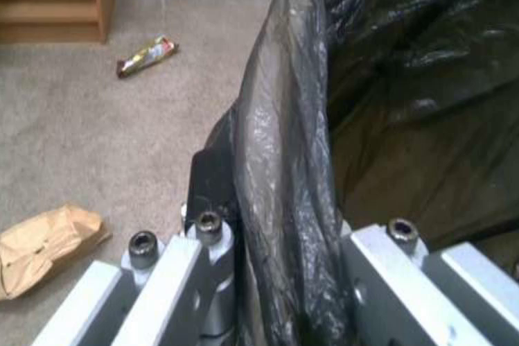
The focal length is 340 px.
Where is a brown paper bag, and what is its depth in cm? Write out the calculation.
Position in the image: (28, 253)
Edges: (8, 229), (40, 280)
Size in the image = sqrt((40 - 8)**2 + (280 - 229)**2) = 60 px
True size ~ 8.7 cm
Depth = focal length * true size / size in the image = 340 * 8.7 / 60 = 49.3 cm
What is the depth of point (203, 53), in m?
1.01
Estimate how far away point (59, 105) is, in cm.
80.3
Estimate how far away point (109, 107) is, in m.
0.82
